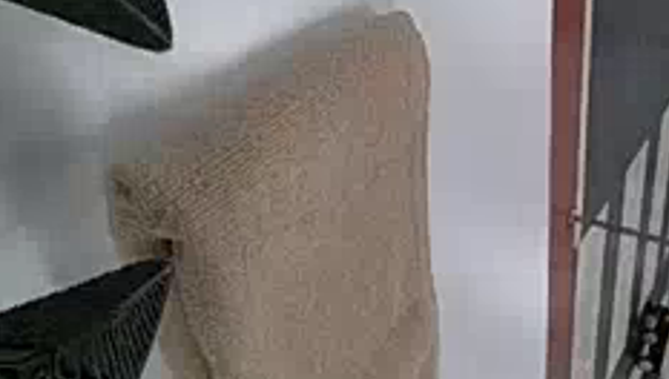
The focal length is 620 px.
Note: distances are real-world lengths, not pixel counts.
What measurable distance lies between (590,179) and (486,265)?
3414 millimetres

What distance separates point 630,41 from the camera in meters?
3.635

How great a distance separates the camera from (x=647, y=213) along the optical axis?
5.190 metres

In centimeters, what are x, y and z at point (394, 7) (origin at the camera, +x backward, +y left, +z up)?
(-33.0, -3.3, 9.9)

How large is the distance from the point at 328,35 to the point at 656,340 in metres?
7.225

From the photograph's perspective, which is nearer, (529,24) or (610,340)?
(529,24)

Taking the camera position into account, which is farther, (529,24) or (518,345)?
(518,345)

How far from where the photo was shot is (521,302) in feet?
1.889

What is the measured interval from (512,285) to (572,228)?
3220 millimetres

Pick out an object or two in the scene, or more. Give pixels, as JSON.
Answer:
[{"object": "towel", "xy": [320, 245]}]

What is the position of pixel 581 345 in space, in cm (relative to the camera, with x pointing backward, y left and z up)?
(-433.1, -176.3, -111.6)

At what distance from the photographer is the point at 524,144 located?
502mm

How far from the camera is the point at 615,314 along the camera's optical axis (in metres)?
5.097

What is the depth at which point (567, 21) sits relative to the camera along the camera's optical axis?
2.717 m

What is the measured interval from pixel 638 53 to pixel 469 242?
13.159 feet

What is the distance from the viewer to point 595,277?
4.242 meters

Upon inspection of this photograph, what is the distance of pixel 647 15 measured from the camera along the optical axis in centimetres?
383.1

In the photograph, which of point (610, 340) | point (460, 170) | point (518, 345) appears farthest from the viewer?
point (610, 340)
